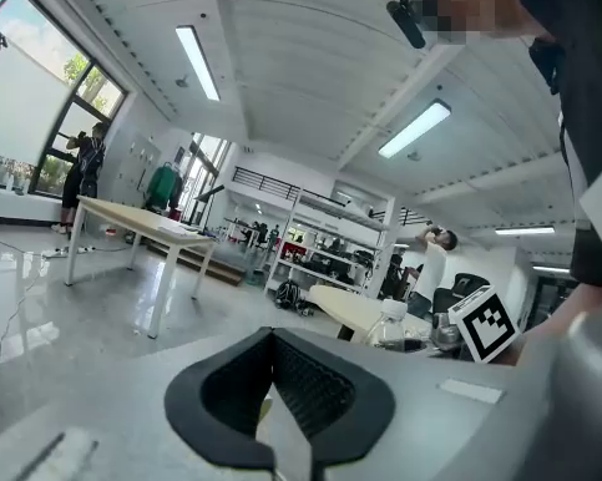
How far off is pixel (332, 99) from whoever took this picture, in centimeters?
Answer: ~207.5 cm
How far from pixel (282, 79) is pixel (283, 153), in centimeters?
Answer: ~167.9 cm
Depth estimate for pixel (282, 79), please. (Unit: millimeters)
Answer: ~1897 mm
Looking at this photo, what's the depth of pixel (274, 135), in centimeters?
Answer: ~331.9 cm
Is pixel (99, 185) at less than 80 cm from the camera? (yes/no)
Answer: no
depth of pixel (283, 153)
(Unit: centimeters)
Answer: ~354.7 cm
